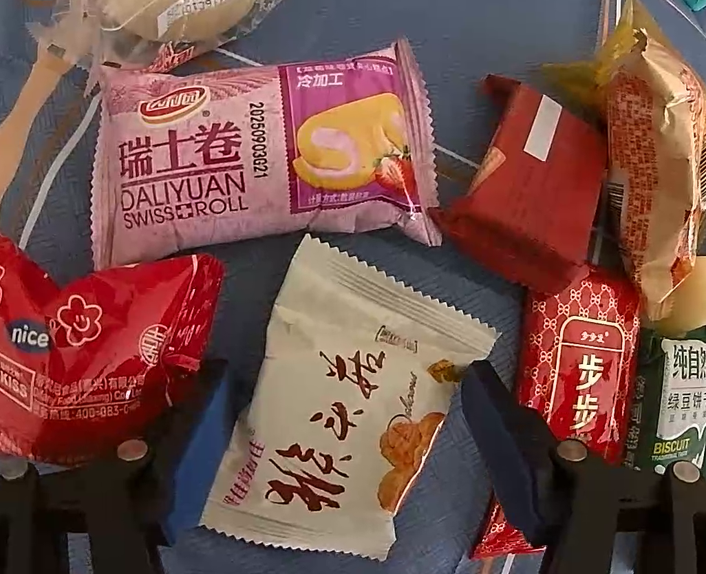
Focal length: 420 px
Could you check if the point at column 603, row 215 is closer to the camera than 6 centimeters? No
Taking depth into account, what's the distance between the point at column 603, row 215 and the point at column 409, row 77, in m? 0.100 meters
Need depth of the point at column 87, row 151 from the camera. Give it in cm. 11.5 centimeters
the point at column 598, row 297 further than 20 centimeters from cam No
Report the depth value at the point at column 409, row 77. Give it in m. 0.114 meters
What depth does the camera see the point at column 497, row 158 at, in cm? 11.8 centimeters
